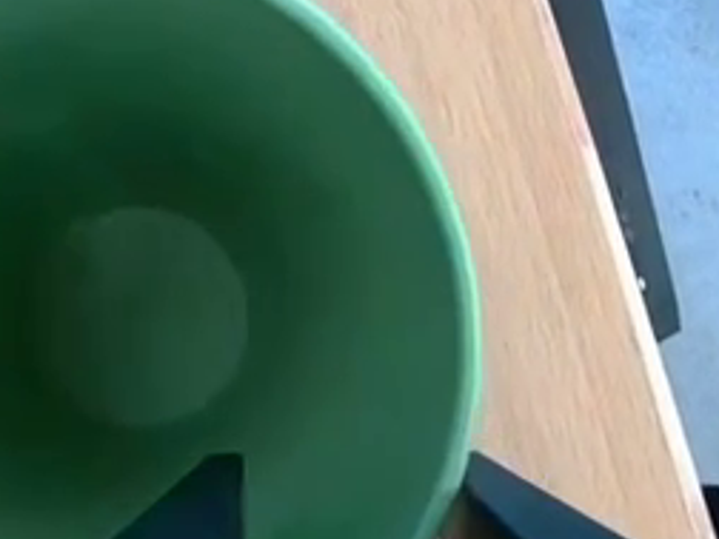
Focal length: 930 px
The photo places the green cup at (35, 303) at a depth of 18 centimeters.
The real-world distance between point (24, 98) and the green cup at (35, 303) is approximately 6 centimeters.
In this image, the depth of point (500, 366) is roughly 23 centimeters.
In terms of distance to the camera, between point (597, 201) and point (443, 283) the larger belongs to point (597, 201).
